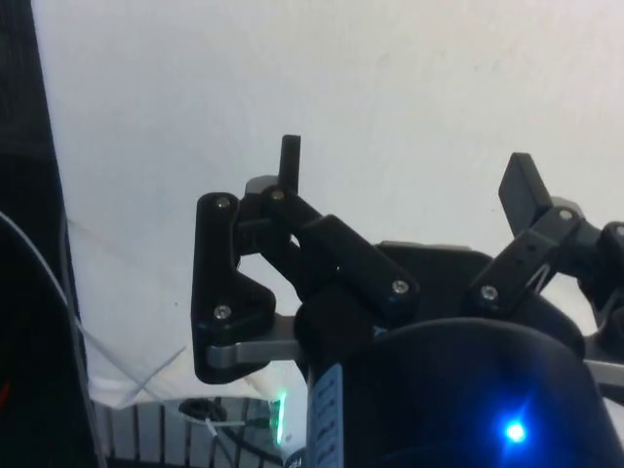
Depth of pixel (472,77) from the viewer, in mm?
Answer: The camera is 530 mm from pixel (472,77).
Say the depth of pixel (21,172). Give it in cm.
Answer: Looks like 147.7 cm.
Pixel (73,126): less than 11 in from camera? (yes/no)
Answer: No.
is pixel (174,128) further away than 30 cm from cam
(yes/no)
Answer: Yes.
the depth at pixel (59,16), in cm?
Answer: The depth is 51.3 cm.
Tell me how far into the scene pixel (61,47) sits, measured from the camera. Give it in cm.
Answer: Looks like 53.1 cm.
